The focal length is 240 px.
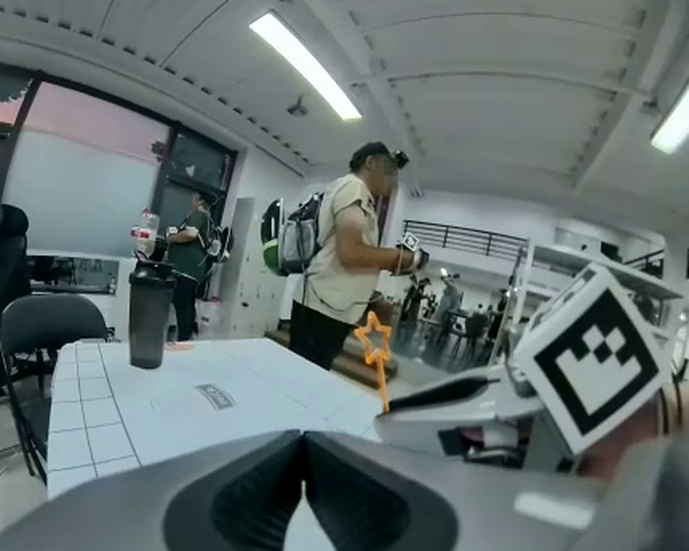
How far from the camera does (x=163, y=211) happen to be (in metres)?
2.353

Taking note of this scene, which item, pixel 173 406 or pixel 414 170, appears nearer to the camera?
pixel 173 406

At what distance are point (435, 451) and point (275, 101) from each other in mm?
3168

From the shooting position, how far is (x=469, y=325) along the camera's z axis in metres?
4.219

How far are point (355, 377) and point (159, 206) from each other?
116.79 inches

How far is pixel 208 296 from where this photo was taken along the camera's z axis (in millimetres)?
2804

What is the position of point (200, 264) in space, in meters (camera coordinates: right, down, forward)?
(-1.407, -0.145, 2.127)

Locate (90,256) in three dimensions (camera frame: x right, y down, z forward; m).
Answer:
(-2.552, -0.305, 1.666)

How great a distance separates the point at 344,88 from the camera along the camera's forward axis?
1730 mm

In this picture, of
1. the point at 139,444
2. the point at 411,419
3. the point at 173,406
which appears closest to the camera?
the point at 411,419

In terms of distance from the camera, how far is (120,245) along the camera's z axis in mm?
1959

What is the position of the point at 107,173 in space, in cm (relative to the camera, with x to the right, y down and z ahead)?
(-235.5, -118.6, 172.4)

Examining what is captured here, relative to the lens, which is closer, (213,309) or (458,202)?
(213,309)

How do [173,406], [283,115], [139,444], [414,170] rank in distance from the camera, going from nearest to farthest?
[139,444] < [173,406] < [283,115] < [414,170]

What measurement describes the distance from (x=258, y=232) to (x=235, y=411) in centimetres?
271.2

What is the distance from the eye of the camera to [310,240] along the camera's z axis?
104.2 cm

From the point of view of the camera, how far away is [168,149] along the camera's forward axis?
225.8 cm

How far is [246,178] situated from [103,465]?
133.61 inches

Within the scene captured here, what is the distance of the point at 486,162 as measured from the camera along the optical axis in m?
2.786

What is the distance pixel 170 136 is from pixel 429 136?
2.978 metres

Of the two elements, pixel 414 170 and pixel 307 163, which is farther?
pixel 307 163

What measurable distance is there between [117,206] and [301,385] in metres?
2.856

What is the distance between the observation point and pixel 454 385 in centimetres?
18.7
